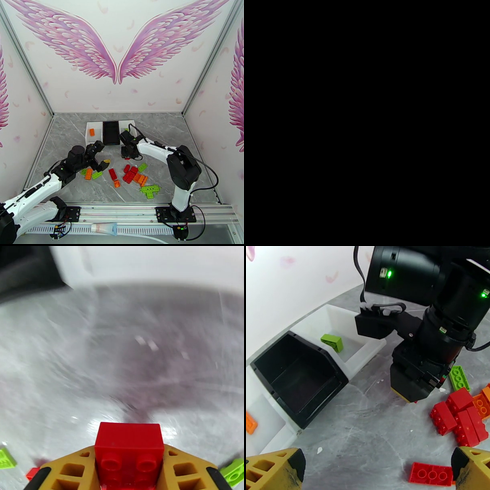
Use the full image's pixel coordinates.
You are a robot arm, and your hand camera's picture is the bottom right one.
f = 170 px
**how far is the black tray located at (318, 358) in front of gripper along the direction its pointing
(Unit: inches) A rough figure will do. Leave out the unit.**
9

**Left or right of the claw is the black tray located at (318, 358)?**
left

